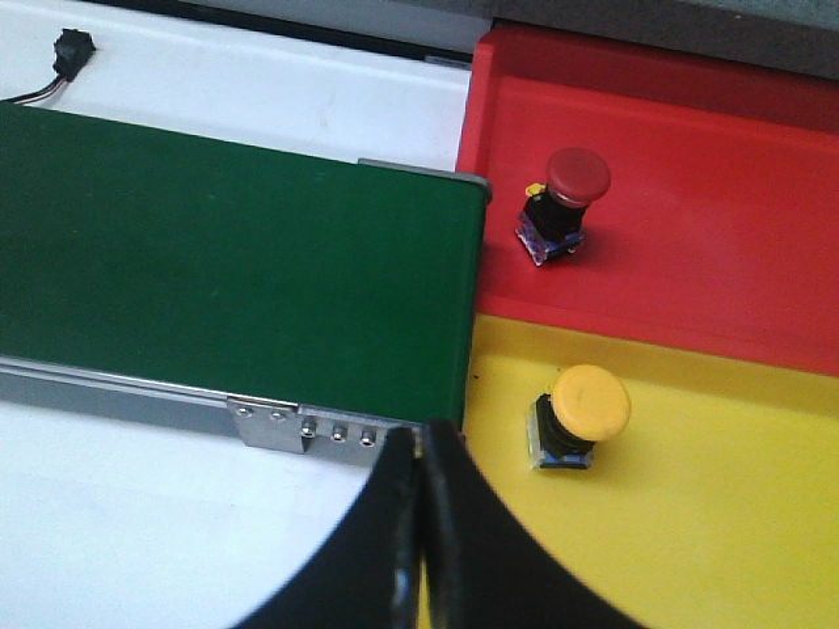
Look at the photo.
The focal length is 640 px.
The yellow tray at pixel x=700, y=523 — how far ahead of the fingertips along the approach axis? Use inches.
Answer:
To be level with the yellow tray at pixel x=700, y=523, the gripper must still advance 7.6 inches.
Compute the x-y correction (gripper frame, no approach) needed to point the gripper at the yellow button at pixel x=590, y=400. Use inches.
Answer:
The sideways and vertical offset from the gripper's axis to the yellow button at pixel x=590, y=400 is 3.1 inches to the right and 3.3 inches down.
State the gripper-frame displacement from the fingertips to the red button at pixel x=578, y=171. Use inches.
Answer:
For the tool tip to get to the red button at pixel x=578, y=171, move it 3.5 inches to the right, 0.4 inches up and 10.9 inches forward.
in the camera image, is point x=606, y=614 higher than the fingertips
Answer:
No.
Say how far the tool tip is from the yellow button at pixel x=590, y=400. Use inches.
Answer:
Straight-line range from the fingertips to the yellow button at pixel x=590, y=400: 8.3 inches.
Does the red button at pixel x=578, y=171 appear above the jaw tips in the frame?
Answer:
Yes.
